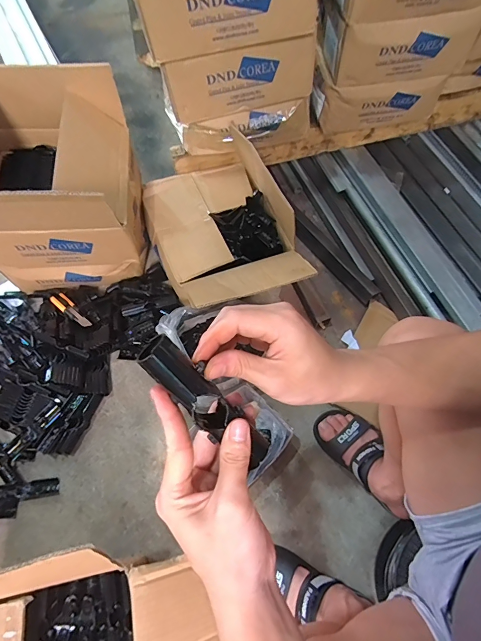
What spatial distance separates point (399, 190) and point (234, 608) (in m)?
1.043

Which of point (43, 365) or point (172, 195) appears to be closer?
point (43, 365)

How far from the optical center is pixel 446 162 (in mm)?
1057

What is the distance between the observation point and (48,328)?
0.850 m

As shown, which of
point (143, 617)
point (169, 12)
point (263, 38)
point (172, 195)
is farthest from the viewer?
point (172, 195)

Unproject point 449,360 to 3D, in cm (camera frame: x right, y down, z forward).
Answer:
(20.1, 3.8, 33.8)

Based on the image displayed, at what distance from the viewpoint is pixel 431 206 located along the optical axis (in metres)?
0.991

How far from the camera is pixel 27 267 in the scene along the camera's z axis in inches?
32.24

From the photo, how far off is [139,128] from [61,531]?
1131 millimetres

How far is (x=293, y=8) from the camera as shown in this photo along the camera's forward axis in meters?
0.639

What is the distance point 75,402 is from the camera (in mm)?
801

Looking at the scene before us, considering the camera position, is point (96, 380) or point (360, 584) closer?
point (360, 584)

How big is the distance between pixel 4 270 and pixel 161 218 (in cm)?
36.8

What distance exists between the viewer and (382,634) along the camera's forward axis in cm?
40.6

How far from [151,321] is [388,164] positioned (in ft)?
2.653

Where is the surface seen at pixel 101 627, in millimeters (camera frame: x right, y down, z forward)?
(-212, 474, 563)

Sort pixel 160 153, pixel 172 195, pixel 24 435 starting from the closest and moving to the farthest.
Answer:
pixel 24 435 < pixel 172 195 < pixel 160 153

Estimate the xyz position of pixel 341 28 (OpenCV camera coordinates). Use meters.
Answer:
(0.209, -0.601, 0.735)

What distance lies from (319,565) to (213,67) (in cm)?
98.4

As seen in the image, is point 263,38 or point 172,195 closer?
point 263,38

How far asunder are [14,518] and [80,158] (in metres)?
0.708

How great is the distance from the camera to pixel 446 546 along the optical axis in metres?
0.487

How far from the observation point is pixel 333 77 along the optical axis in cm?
82.8
